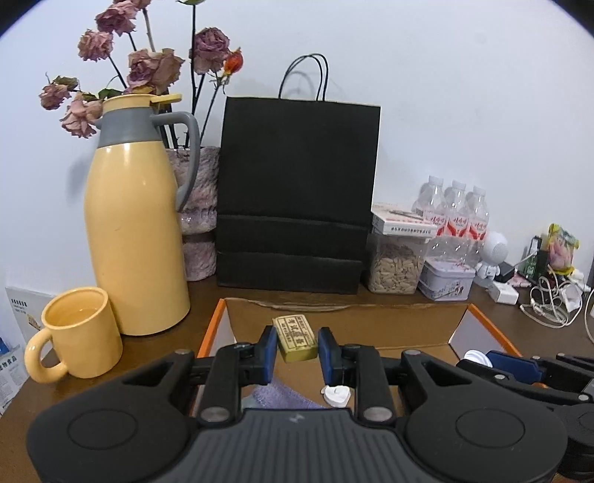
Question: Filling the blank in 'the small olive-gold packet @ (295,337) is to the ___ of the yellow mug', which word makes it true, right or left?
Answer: Right

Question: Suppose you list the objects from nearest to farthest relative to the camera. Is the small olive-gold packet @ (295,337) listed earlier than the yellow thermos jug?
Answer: Yes

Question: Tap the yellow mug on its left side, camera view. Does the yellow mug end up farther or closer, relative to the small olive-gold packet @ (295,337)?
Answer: Closer

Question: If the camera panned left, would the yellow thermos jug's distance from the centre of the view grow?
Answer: No

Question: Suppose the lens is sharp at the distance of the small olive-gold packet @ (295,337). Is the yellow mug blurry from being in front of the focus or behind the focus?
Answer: Behind the focus

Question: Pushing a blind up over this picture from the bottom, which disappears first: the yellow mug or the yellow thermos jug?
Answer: The yellow mug

